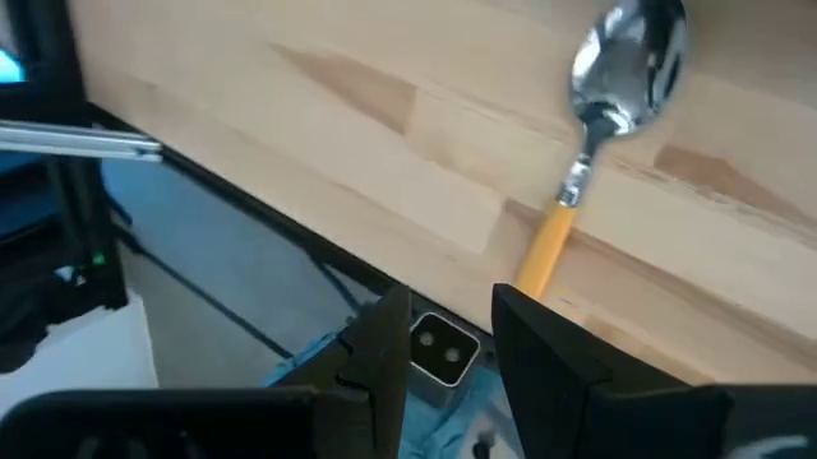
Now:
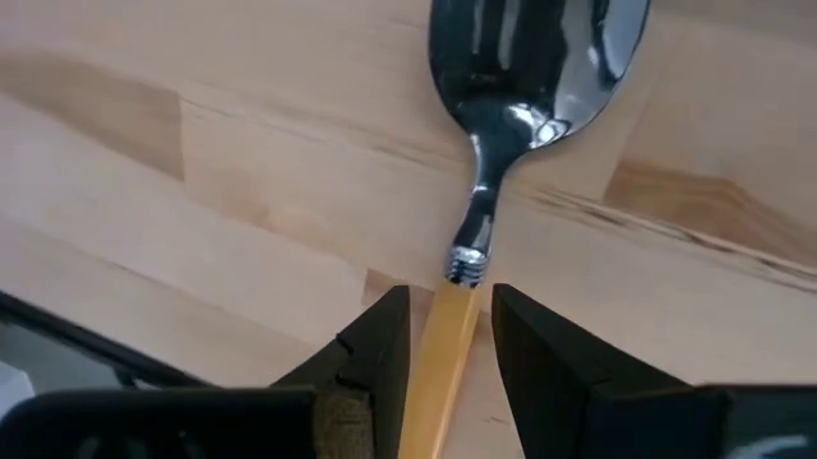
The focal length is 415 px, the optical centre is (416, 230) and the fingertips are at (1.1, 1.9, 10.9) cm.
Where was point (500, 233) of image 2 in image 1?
[590, 181]
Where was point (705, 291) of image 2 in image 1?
[708, 224]
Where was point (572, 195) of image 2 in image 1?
[636, 163]
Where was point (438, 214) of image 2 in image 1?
[557, 169]
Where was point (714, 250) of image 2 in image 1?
[715, 199]
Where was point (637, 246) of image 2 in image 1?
[670, 194]
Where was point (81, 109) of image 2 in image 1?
[352, 89]
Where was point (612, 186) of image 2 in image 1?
[658, 159]
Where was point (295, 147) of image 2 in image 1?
[481, 123]
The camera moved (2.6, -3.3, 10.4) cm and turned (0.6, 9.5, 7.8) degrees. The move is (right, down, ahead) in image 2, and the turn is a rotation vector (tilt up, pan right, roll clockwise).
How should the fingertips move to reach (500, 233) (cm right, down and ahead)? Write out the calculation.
Match in image 1: (590, 181)
Lens distortion: small
Without the rotation = (590, 181) rotated by (-0.6, -9.5, -7.8) degrees = (506, 170)
Parallax in y = 170 − 233 = -63 px
Pixels from centre = 170 − 230 = -60 px
Depth = (focal length × move down − pixels from centre × move ahead) ÷ parallax = (415 × (-3.3) − (-60) × 10.4) ÷ (-63) = (-1369.5 − (-624)) ÷ (-63) = -745.5 ÷ (-63) = 11.8 cm
Right of the camera = (x − centre x) × depth ÷ focal length = (500 − 416) × 11.8 ÷ 415 = 2.4 cm
Down from the camera = (y − centre y) × depth ÷ focal length = (233 − 230) × 11.8 ÷ 415 = 0.1 cm
From the fingertips = (right, down, depth) − fingertips = (2.4, 0.1, 11.8) − (1.1, 1.9, 10.9) = (1.3, -1.8, 0.9) cm
Would closing now pinch that exact spot? maybe
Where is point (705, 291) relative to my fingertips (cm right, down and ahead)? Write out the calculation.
Match in image 1: (708, 224)
Lens distortion: small
Without the rotation = (708, 224) rotated by (-0.6, -9.5, -7.8) degrees = (612, 197)
Parallax in y = 197 − 291 = -94 px
Pixels from centre = 197 − 230 = -33 px
Depth = (focal length × move down − pixels from centre × move ahead) ÷ parallax = (415 × (-3.3) − (-33) × 10.4) ÷ (-94) = (-1369.5 − (-343.2)) ÷ (-94) = -1026.3 ÷ (-94) = 10.9 cm
Right of the camera = (x − centre x) × depth ÷ focal length = (705 − 416) × 10.9 ÷ 415 = 7.6 cm
Down from the camera = (y − centre y) × depth ÷ focal length = (291 − 230) × 10.9 ÷ 415 = 1.6 cm
From the fingertips = (right, down, depth) − fingertips = (7.6, 1.6, 10.9) − (1.1, 1.9, 10.9) = (6.5, -0.3, 0.0) cm
Would closing now pinch that exact spot? no
